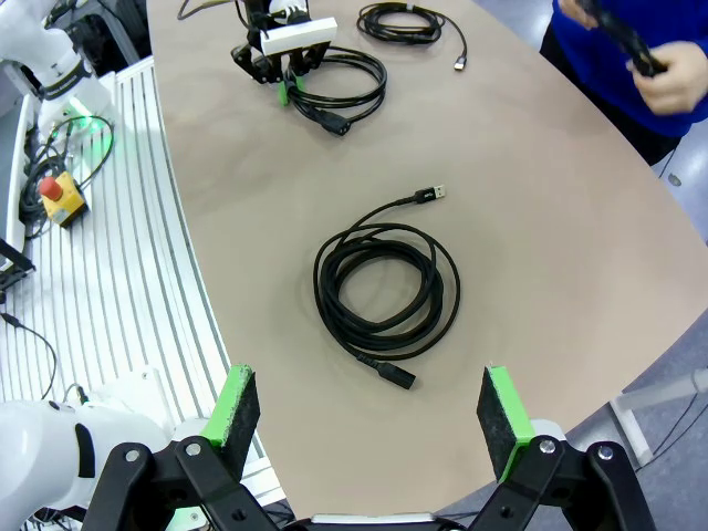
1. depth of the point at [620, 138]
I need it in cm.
46.3 centimetres
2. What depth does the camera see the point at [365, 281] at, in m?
0.403 metres
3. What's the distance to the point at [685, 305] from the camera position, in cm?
36.3 centimetres
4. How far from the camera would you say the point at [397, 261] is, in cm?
40.9 centimetres
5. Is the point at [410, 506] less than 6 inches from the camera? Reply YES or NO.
NO
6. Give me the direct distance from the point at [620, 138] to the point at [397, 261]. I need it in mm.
390 millimetres
